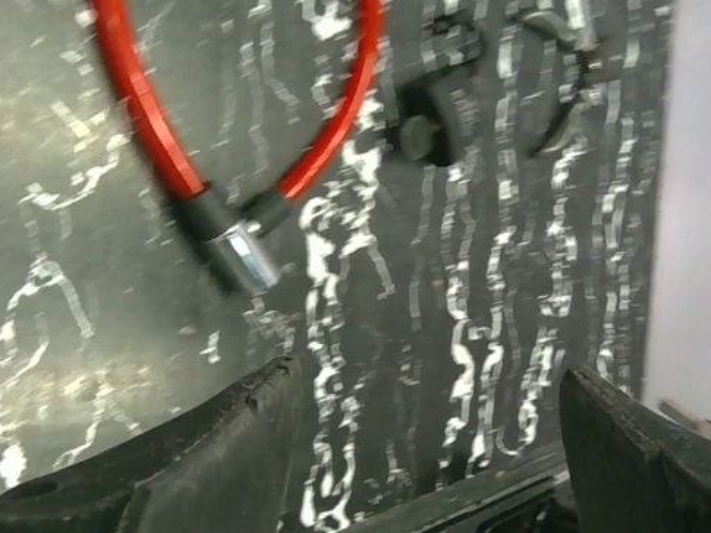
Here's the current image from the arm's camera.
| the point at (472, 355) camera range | 500 mm |
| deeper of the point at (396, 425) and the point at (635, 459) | the point at (396, 425) |
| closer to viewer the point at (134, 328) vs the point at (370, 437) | the point at (134, 328) |
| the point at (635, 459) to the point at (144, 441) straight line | 73 mm |
